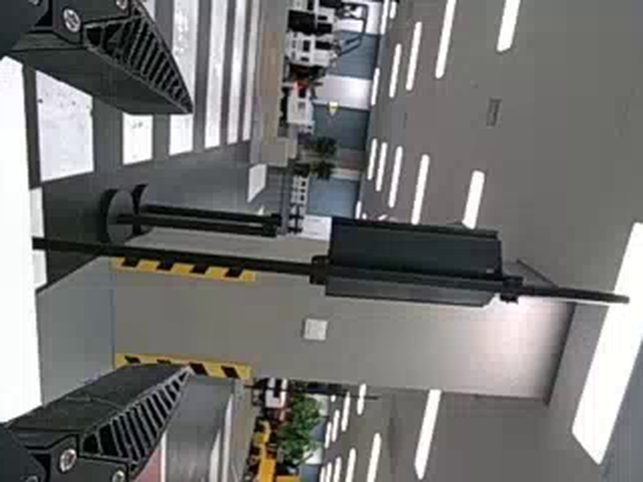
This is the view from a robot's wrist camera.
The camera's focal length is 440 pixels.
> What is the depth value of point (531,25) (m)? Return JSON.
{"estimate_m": 3.40}
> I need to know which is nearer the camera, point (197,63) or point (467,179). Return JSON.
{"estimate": "point (197,63)"}
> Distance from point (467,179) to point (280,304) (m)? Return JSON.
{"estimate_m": 2.96}
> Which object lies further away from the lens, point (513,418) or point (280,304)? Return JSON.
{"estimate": "point (513,418)"}
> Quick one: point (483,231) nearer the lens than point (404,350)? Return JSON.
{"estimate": true}
